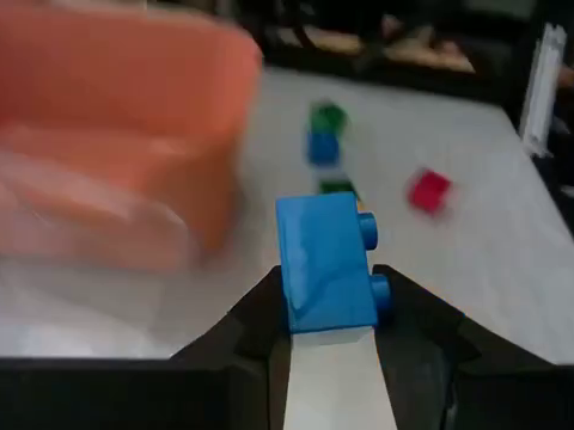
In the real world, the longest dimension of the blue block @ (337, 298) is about 3.1 centimetres.
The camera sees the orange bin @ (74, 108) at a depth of 37.4 centimetres.
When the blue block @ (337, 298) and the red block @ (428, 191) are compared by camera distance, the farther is the red block.
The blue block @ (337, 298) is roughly 1.9 centimetres across.
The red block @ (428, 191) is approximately 3.0 centimetres in width.
